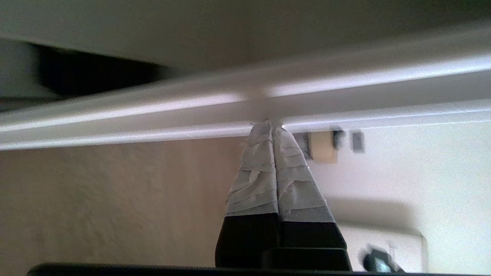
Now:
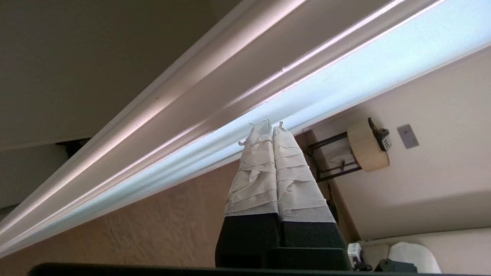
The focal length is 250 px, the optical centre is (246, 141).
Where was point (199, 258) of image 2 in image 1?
[149, 203]
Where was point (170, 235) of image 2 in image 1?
[127, 174]
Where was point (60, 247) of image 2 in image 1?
[6, 158]
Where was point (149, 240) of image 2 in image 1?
[104, 174]
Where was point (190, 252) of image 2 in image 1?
[141, 194]
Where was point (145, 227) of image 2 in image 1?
[104, 159]
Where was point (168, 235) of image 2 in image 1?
[124, 173]
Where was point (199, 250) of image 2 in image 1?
[151, 195]
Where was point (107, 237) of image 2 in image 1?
[61, 159]
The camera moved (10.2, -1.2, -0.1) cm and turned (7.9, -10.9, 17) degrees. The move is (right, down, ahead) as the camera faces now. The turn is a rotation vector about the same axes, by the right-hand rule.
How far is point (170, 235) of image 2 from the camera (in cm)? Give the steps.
Match in image 1: (127, 174)
Lens distortion: small
With the camera's turn undone = (127, 174) rotated by (-7.9, 10.9, -17) degrees = (196, 232)
Parallax in x = 196 - 170 = 26 px
Pixels from centre = 196 - 246 = -50 px
Depth = (focal length * move right - pixels from centre * move ahead) / parallax = (250 * 10.2 - (-50) * (-0.1)) / 26 = (2550 - 5) / 26 = 2545 / 26 = 97.9 cm
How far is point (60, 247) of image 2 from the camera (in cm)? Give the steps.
Match in image 1: (6, 158)
Lens distortion: small
With the camera's turn undone = (6, 158) rotated by (-7.9, 10.9, -17) degrees = (95, 244)
Parallax in x = 95 - 60 = 35 px
Pixels from centre = 95 - 246 = -151 px
Depth = (focal length * move right - pixels from centre * move ahead) / parallax = (250 * 10.2 - (-151) * (-0.1)) / 35 = (2550 - 15.1) / 35 = 2534.9 / 35 = 72.4 cm
